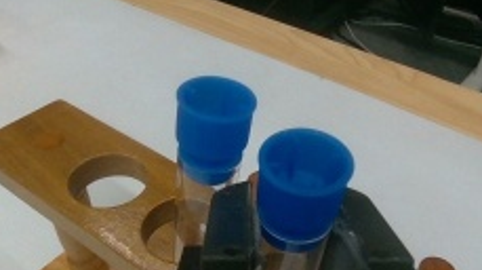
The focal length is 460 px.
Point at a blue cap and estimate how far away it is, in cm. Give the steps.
Pixel: (215, 100)
Edge pixels: (216, 76), (216, 182)
Size in pixels = 182 - 76 = 106 px
Real size ~ 2.2 cm
Depth = focal length * real size / size in pixels = 460 * 2.2 / 106 = 9.5 cm
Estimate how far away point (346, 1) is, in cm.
177.4
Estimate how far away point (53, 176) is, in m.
0.131
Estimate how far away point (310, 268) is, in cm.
8.0
